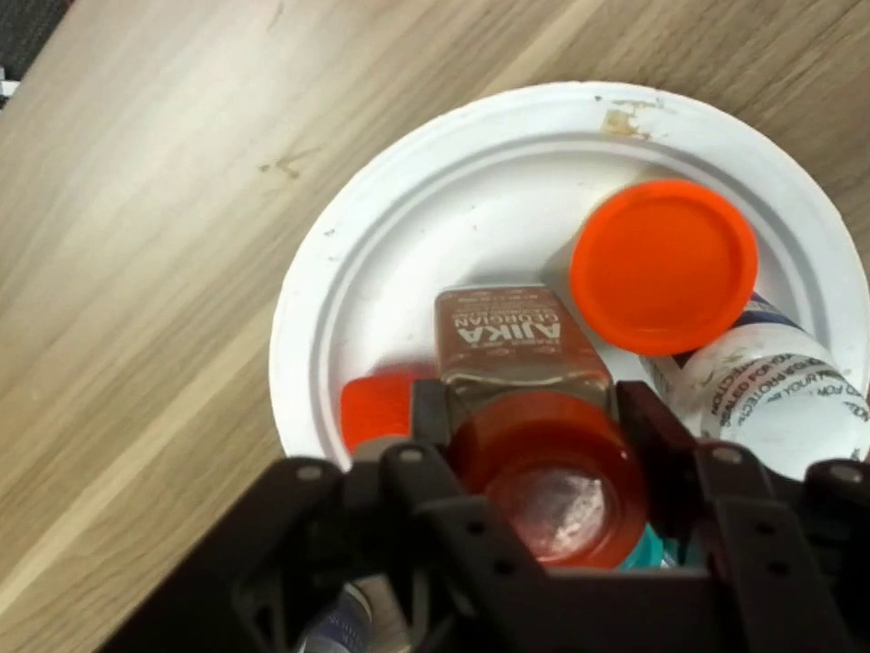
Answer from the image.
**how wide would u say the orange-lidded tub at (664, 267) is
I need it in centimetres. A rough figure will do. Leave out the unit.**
5

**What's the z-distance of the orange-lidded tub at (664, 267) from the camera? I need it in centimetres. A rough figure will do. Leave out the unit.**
19

